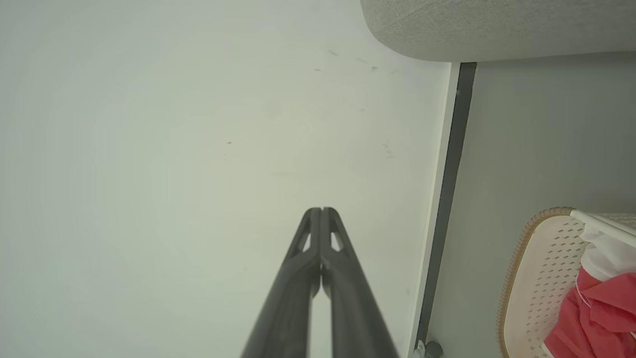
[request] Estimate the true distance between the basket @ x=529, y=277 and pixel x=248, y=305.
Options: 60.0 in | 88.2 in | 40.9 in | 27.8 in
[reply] 27.8 in
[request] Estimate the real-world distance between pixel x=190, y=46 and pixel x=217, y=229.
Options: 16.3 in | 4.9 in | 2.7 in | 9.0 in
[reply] 16.3 in
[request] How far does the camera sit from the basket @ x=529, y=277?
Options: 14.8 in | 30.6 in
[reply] 14.8 in
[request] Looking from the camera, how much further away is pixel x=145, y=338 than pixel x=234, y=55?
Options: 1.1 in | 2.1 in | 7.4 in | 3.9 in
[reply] 7.4 in
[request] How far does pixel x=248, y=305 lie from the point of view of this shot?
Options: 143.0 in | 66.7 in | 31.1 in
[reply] 31.1 in
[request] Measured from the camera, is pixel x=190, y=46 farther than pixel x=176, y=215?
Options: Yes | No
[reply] No
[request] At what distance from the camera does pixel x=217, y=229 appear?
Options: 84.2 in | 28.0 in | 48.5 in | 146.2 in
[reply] 28.0 in
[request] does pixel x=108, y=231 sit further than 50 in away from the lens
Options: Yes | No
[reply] No
